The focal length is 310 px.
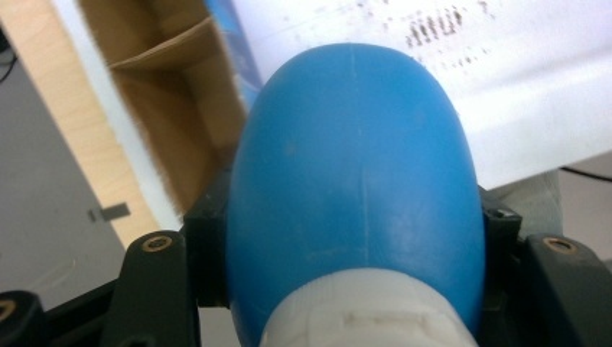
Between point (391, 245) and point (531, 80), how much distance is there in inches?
18.42

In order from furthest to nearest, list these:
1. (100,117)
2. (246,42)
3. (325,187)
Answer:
(100,117)
(246,42)
(325,187)

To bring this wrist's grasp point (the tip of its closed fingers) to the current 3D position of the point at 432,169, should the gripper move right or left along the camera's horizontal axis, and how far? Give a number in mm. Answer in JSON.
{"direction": "right", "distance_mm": 19}

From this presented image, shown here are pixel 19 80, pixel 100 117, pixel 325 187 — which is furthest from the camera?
pixel 19 80

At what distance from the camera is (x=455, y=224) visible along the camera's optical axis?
69 millimetres

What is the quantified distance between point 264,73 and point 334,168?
0.374 m

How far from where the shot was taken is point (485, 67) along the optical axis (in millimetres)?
407

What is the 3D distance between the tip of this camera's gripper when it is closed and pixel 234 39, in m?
0.252

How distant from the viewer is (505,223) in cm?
7.6

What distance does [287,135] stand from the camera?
7.3cm

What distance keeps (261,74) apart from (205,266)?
369mm

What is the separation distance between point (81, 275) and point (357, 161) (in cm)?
155.3

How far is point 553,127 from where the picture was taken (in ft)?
1.396

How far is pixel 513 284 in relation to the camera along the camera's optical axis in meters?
0.076

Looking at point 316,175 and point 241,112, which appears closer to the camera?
point 316,175

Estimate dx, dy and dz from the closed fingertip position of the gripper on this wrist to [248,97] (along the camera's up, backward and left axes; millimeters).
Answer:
(74, -161, 60)

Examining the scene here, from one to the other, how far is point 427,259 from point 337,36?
0.388 meters

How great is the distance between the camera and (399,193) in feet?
0.218

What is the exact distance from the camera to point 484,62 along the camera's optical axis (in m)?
0.406

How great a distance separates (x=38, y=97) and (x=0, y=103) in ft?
0.464

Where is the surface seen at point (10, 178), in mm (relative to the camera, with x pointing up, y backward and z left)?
(-17, -1162, 1104)

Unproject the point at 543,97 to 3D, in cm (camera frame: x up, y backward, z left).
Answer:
(10.2, -41.6, -31.7)

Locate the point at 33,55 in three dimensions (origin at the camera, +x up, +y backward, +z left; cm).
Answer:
(16.2, -42.8, 37.5)

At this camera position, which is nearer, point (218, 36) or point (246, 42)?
point (218, 36)

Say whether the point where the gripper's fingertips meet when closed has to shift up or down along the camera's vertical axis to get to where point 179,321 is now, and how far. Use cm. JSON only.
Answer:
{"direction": "down", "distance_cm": 1.7}

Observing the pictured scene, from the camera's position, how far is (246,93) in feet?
0.893

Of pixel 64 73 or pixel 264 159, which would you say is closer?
pixel 264 159
